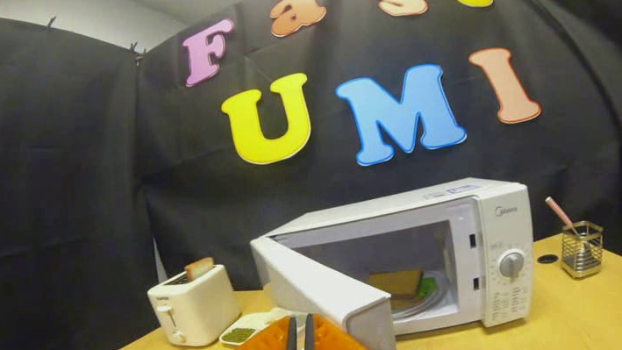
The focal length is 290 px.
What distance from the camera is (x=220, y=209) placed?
38.03 inches

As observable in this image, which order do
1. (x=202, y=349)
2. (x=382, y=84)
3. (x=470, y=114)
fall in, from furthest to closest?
(x=382, y=84) > (x=470, y=114) > (x=202, y=349)

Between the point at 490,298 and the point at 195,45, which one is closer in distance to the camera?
the point at 490,298

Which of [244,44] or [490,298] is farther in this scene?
[244,44]

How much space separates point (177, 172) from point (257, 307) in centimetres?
66.4

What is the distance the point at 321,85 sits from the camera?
2.912ft

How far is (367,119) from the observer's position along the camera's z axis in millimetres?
833

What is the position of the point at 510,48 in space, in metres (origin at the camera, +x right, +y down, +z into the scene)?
(0.653, -0.510, 0.690)

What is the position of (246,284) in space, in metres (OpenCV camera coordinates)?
(-0.229, 0.436, 0.918)

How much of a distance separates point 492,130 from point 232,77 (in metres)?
0.905

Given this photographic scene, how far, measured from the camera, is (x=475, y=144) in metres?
0.729

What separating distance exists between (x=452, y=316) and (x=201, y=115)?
1054mm

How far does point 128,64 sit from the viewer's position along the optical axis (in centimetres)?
110.4

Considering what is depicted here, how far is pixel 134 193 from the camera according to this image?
1.004 metres

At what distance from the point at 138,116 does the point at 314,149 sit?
0.850 m

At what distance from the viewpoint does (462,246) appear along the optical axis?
1.170 ft

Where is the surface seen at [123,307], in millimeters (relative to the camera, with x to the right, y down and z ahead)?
(-685, 530, 774)

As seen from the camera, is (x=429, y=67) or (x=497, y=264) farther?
(x=429, y=67)

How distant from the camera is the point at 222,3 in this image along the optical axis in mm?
2004

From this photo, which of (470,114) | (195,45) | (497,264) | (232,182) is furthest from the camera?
(195,45)

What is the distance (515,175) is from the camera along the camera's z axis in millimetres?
677

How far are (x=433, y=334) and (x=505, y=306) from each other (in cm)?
13.0

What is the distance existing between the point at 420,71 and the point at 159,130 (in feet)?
3.337
